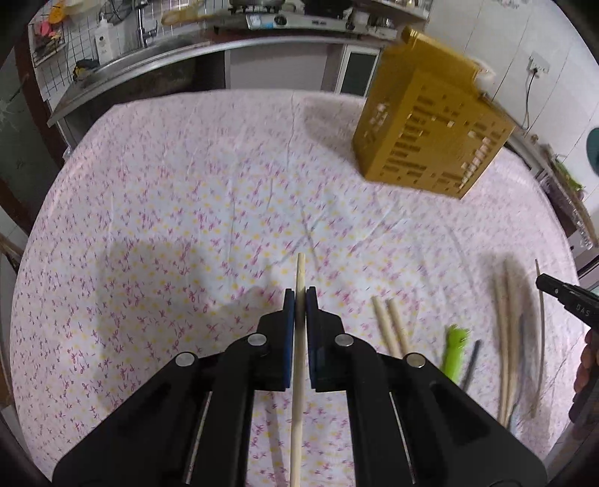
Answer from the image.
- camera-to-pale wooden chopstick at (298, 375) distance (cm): 10.3
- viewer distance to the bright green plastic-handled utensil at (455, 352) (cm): 14.2
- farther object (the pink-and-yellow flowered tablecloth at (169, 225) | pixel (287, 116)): pixel (287, 116)
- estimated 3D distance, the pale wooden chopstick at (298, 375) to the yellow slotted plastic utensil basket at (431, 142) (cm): 22.3
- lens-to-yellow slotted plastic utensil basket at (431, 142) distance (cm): 18.5
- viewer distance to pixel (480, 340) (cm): 15.7
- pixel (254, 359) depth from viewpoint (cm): 6.5
